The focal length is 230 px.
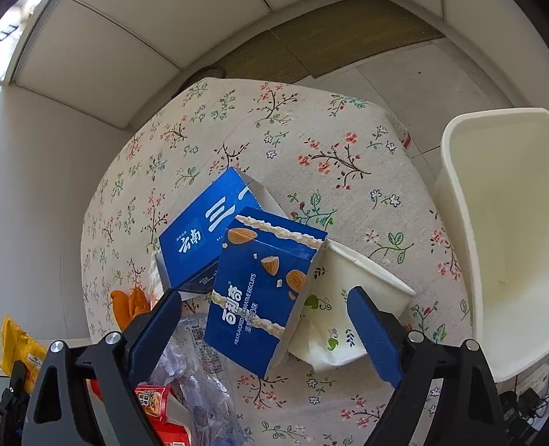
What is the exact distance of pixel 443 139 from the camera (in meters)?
0.130

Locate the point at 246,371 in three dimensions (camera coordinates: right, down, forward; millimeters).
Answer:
(-24, 133, 170)

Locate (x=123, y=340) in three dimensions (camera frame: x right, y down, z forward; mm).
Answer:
(-55, 43, 61)

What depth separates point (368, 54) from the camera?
0.442m

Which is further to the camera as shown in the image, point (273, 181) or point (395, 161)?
point (273, 181)

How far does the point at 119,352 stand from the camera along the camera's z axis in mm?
57

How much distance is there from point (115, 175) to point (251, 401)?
0.391 m

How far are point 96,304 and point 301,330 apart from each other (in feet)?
1.363

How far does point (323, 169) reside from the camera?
0.577 feet

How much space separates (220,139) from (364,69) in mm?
468

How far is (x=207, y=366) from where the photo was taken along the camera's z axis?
0.149m

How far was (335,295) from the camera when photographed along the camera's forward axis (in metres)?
0.125

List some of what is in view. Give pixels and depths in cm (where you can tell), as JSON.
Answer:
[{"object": "blue almond-biscuit box", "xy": [265, 282], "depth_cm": 12.0}, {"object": "crushed clear plastic bottle", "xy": [203, 384]}, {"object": "white plastic bin", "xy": [507, 245]}]

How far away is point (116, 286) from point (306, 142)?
1.106 feet

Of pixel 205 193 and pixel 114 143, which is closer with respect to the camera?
pixel 205 193

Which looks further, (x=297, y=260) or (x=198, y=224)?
(x=198, y=224)

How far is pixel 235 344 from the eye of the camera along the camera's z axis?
131mm

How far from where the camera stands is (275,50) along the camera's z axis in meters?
0.580
